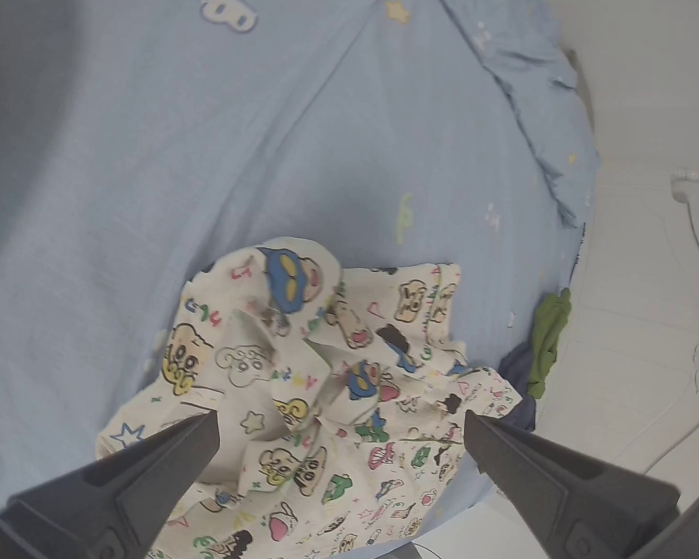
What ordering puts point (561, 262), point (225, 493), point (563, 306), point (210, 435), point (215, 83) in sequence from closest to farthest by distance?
point (210, 435) < point (215, 83) < point (225, 493) < point (563, 306) < point (561, 262)

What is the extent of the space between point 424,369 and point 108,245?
0.897ft

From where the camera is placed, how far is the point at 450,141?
0.976ft

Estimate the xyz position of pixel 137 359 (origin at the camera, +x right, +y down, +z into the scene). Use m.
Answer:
(-0.141, 0.052, 0.146)

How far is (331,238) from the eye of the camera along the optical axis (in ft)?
0.733

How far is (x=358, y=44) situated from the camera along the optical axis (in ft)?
0.670

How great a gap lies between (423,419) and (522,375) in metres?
0.303

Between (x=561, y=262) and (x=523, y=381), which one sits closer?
(x=523, y=381)

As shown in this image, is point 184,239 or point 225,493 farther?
point 225,493

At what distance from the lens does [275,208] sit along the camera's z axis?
191mm

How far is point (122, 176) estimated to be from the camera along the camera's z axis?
12.7 centimetres

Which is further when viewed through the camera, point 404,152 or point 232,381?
point 404,152

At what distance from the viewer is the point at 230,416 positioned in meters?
0.191

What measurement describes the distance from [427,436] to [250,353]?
0.314 metres

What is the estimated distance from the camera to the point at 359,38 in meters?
0.203

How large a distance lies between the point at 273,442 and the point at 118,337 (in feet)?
0.479

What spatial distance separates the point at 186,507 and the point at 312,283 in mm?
239

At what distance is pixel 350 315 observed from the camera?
0.205 m

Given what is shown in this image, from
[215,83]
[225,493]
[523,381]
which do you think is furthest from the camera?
[523,381]

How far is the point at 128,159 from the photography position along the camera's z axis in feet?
0.417

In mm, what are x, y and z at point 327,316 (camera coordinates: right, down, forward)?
(-16, 27, 199)

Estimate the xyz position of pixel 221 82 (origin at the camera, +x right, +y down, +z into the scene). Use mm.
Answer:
(-87, -137, 150)

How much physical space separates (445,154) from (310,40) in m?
0.193
